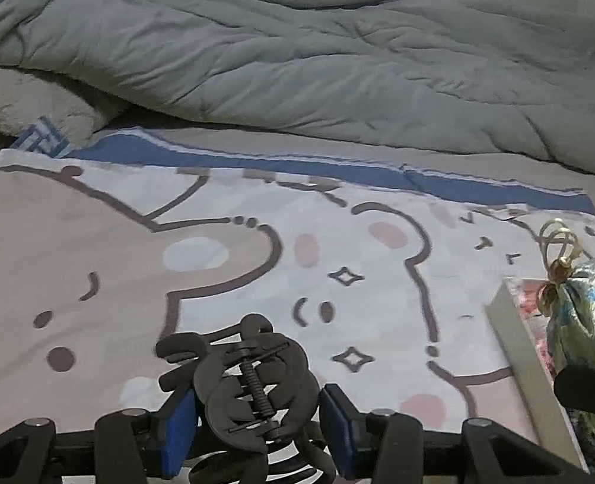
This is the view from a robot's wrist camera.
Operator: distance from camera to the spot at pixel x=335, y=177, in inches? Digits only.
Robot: 22.7
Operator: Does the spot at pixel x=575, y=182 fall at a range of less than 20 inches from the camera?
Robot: no
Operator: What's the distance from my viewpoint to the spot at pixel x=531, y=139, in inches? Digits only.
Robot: 31.3
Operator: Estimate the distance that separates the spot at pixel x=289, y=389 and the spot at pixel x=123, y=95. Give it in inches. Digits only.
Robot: 23.4
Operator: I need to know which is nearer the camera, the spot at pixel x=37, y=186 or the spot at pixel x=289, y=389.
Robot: spot at pixel x=289, y=389
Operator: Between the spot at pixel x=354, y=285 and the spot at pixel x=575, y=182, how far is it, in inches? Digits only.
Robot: 25.7
